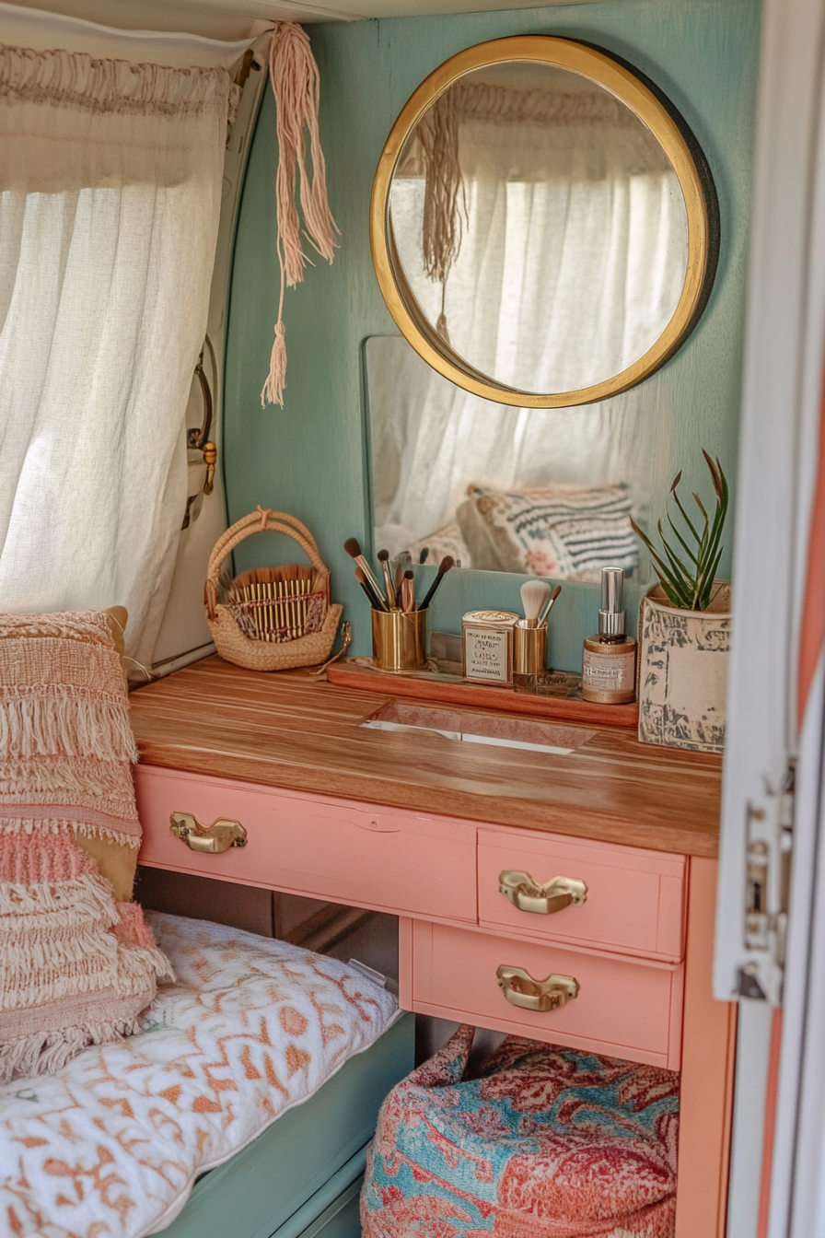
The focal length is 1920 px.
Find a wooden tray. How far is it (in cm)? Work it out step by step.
Location: (480, 694)
Edge pixels: (327, 672), (636, 719)
Apparent size = √((636 − 327)² + (719 − 672)²) = 313 px
Real size ≈ 34.5 cm
Depth = focal length × real size / apparent size = 1920 × 34.5 / 313 = 211.6 cm
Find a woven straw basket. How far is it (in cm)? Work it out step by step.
Location: (227, 622)
Edge pixels: (252, 511), (276, 670)
Apparent size = √((276 − 252)² + (670 − 511)²) = 161 px
Real size ≈ 18.6 cm
Depth = focal length × real size / apparent size = 1920 × 18.6 / 161 = 221.8 cm
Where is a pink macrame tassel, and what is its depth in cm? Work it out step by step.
Location: (313, 188)
Edge pixels: (280, 403), (298, 29)
Apparent size = √((298 − 280)² + (403 − 29)²) = 374 px
Real size ≈ 41.3 cm
Depth = focal length × real size / apparent size = 1920 × 41.3 / 374 = 212.0 cm
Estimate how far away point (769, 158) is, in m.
1.439
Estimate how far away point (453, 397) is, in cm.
213.8
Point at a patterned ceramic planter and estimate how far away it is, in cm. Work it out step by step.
Location: (683, 671)
Edge pixels: (681, 747), (685, 611)
Apparent size = √((685 − 681)² + (747 − 611)²) = 136 px
Real size ≈ 13.9 cm
Depth = focal length × real size / apparent size = 1920 × 13.9 / 136 = 196.2 cm
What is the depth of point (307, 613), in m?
2.236
